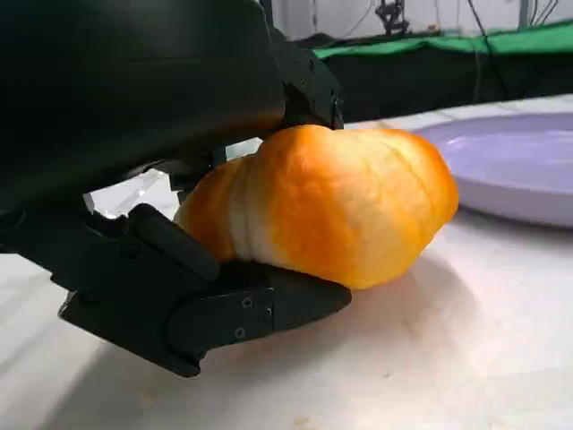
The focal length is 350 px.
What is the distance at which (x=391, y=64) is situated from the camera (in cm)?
75.4

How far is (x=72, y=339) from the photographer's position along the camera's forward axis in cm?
14.6

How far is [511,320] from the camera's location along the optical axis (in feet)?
0.412

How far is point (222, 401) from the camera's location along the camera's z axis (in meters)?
0.111

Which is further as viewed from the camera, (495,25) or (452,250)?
(495,25)

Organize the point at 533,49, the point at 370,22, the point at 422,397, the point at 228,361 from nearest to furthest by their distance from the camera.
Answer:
the point at 422,397, the point at 228,361, the point at 533,49, the point at 370,22

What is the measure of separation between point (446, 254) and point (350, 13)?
145.3 centimetres

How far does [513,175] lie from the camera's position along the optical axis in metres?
0.233

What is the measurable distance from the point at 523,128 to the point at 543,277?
20.3cm

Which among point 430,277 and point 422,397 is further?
point 430,277

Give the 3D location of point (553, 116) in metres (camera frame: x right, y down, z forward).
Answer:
(0.217, -0.083, 0.288)

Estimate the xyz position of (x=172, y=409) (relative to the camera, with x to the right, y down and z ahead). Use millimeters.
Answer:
(-37, 61, 110)

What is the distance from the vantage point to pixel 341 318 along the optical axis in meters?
0.140

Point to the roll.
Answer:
[323,205]

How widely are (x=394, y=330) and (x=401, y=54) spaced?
757mm

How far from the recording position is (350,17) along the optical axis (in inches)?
53.96

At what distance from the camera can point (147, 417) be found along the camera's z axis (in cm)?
10.9

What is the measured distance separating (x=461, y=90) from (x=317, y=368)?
0.803m
